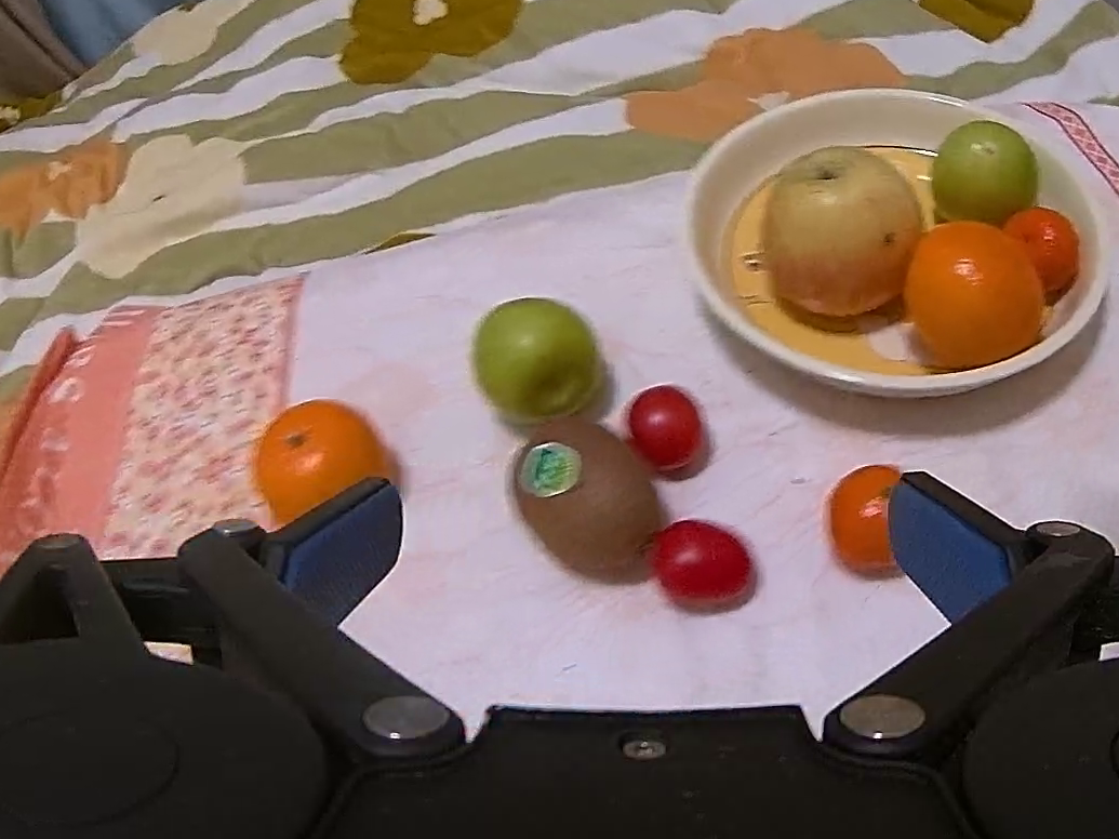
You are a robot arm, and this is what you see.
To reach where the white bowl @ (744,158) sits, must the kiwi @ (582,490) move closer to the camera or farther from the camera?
Farther
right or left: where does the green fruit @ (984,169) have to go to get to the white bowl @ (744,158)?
Left
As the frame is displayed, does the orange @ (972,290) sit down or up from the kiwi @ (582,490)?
Up
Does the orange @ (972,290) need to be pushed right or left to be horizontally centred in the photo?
Left
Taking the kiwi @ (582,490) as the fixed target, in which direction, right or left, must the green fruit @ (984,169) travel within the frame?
Left
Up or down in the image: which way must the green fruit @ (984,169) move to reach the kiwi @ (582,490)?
Down
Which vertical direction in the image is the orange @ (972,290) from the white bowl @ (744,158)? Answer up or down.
Down
